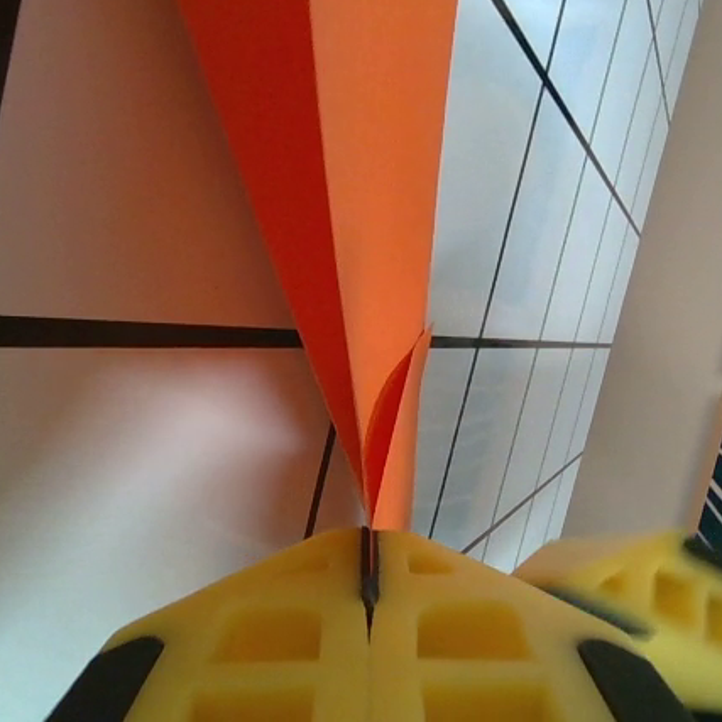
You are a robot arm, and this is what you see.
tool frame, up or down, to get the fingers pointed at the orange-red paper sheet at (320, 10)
Move up.
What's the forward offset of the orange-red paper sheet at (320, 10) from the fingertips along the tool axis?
Roughly 1.7 inches ahead of the tips.
